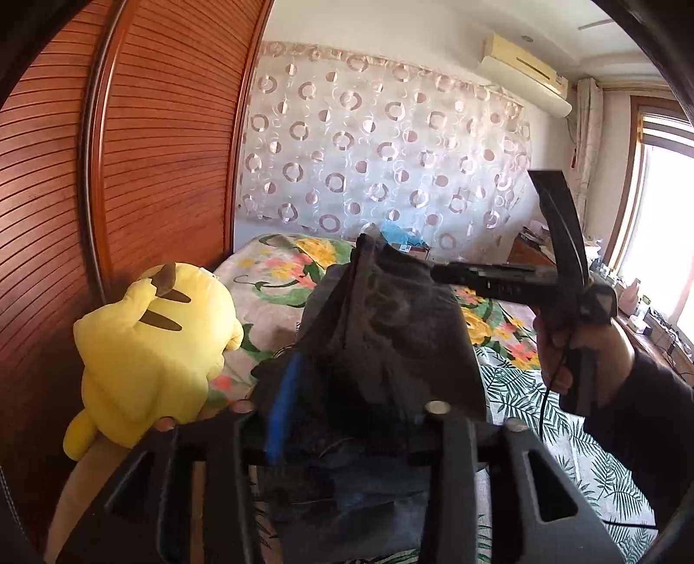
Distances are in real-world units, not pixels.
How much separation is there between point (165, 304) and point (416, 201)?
184.9cm

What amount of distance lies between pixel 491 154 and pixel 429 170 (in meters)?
0.536

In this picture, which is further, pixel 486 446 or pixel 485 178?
pixel 485 178

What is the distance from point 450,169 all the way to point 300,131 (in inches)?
44.29

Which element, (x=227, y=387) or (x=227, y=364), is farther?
(x=227, y=364)

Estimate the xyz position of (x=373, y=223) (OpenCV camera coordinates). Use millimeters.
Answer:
(247, -521, 1956)

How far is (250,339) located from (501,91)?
2.328 meters

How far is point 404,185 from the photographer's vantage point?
71.43 inches

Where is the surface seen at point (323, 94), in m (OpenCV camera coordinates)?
(-0.119, -1.396, 1.510)

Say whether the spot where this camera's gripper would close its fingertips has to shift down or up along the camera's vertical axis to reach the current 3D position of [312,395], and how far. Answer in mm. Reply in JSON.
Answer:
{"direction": "down", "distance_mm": 22}

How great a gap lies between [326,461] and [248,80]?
3.920 ft

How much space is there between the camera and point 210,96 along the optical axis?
59.9 centimetres

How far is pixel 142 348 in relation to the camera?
29.4 centimetres

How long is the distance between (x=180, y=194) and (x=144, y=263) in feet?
0.781

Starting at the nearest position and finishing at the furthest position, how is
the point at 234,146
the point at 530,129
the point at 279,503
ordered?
the point at 279,503 < the point at 234,146 < the point at 530,129

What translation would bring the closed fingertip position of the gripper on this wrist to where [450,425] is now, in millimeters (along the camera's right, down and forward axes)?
(33, 5, -62)

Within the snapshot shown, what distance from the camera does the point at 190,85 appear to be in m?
0.481

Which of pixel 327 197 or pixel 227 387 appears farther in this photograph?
pixel 327 197

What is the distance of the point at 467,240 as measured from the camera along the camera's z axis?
1.923 metres

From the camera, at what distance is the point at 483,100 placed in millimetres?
1414

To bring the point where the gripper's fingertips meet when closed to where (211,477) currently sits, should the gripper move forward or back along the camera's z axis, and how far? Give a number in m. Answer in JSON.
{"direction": "back", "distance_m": 0.083}

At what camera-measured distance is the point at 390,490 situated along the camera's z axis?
121mm

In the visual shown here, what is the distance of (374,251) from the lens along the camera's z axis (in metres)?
0.262

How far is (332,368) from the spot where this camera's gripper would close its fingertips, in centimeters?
1.2

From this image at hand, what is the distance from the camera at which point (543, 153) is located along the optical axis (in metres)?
1.527

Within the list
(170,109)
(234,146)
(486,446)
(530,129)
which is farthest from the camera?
(530,129)

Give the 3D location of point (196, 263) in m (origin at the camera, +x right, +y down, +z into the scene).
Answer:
(-0.513, -0.103, 0.856)
